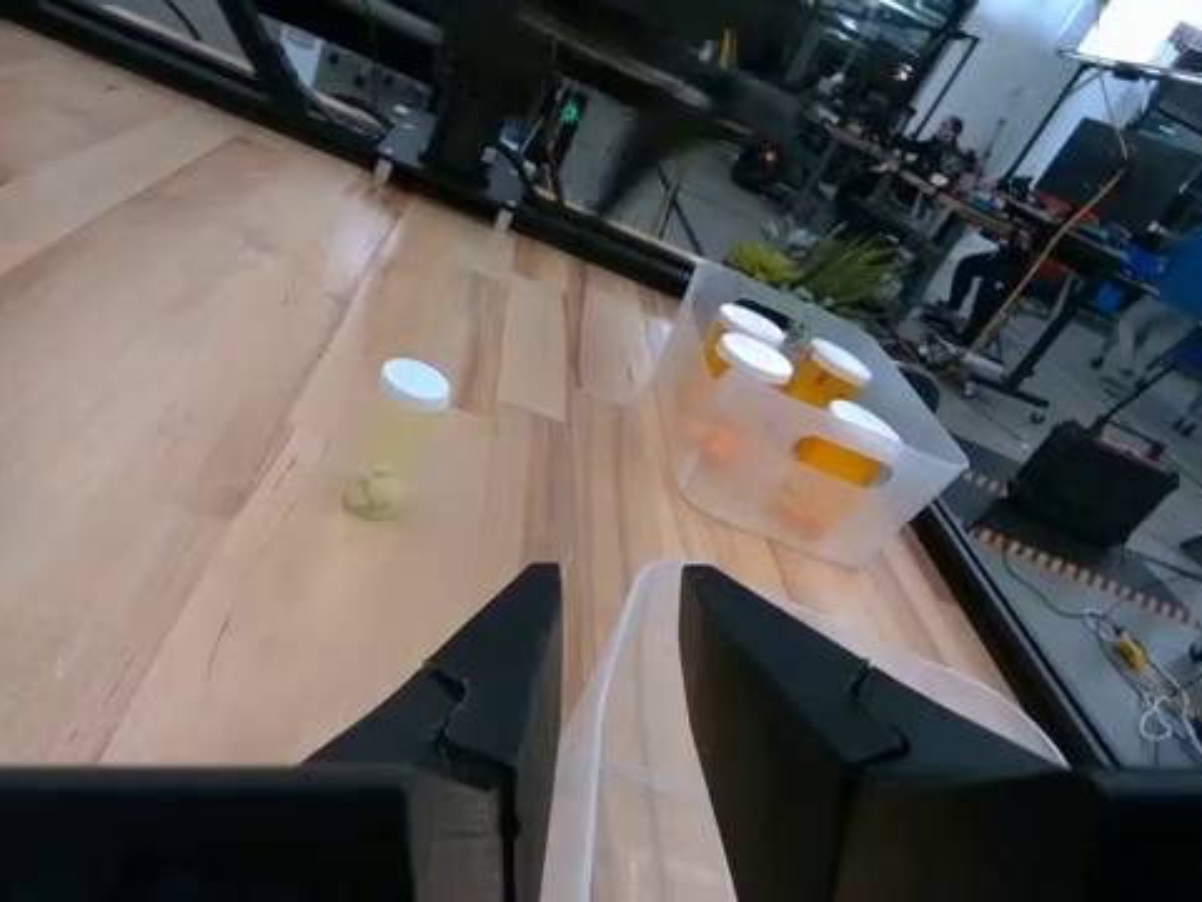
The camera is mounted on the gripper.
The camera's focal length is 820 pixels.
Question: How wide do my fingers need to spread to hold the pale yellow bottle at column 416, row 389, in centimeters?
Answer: 2.4

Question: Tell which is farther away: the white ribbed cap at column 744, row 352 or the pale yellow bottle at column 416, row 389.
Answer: white ribbed cap

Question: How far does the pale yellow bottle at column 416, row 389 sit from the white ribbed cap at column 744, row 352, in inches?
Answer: 9.0

